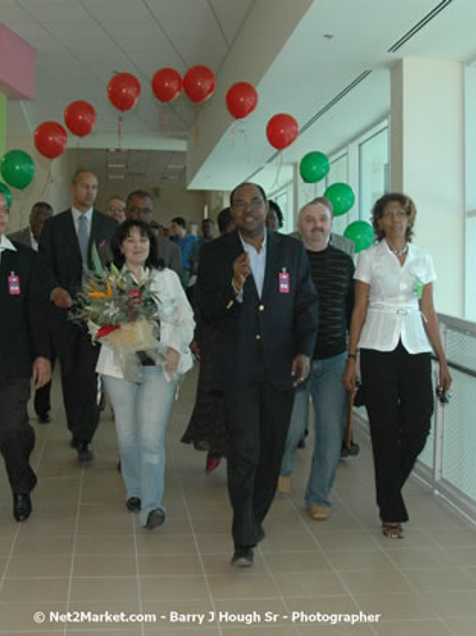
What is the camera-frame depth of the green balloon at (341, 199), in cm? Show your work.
Opposite edges: (333, 183), (348, 212)
Physical size across the line of sight ≈ 32.0 cm
Size in pixels = √((348 - 333)² + (212 - 183)²) = 33 px
Focal length ≈ 790 px
Depth = focal length · physical size / size in pixels = 790 · 32.0 / 33 = 766.1 cm
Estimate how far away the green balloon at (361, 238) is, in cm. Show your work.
Opposite edges: (352, 222), (367, 248)
Physical size across the line of sight ≈ 28.3 cm
Size in pixels = √((367 - 352)² + (248 - 222)²) = 30 px
Depth = focal length · physical size / size in pixels = 790 · 28.3 / 30 = 745.2 cm
